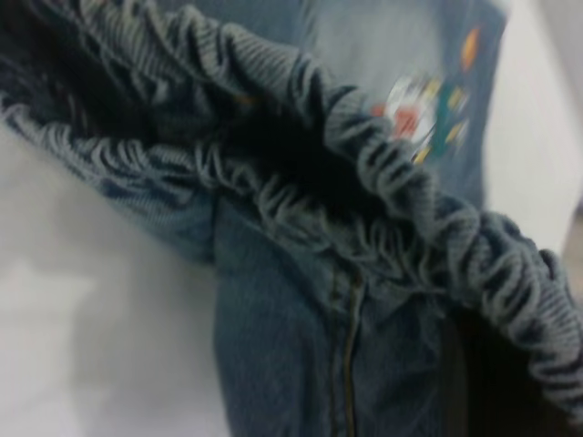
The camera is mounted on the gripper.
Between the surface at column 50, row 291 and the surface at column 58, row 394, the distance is 0.05 m.
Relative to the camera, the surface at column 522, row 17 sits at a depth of 0.54 m.
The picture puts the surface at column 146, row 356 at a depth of 0.28 m.
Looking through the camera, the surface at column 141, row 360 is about 0.28 m away.
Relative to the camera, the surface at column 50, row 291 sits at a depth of 0.24 m.
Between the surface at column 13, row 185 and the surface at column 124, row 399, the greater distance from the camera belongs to the surface at column 124, row 399.
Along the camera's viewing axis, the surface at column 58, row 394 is 0.25 m out.
